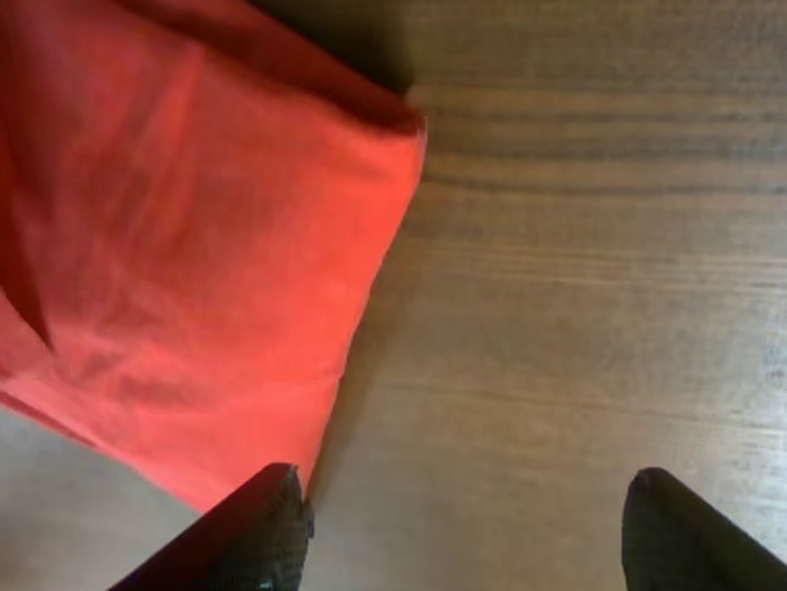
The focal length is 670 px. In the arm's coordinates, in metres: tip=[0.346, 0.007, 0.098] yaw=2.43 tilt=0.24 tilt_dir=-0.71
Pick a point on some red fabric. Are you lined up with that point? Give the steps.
Red fabric: at (112, 176)
Where the gripper would land: (556, 224)
Gap right in the picture ≈ -0.129 m
Gap up in the picture ≈ 0.010 m
Picture right, in the arm's axes = (cos(yaw), sin(yaw)) = (cos(2.43), sin(2.43)) = (-0.757, 0.653)
Picture up, in the arm's axes = (-sin(yaw), cos(yaw)) = (-0.653, -0.757)
Move = gap right × picture right + gap up × picture up = -0.129 × (-0.757, 0.653) + 0.010 × (-0.653, -0.757) = (0.091, -0.092) m
Goal = tip + move = (0.346, 0.007) + (0.091, -0.092) = (0.437, -0.085) m
Length of the move = √(0.091² + (-0.092)²) = 0.129 m
Lined up (within 0.02 m)? 0.129 ≥ 0.02, so no
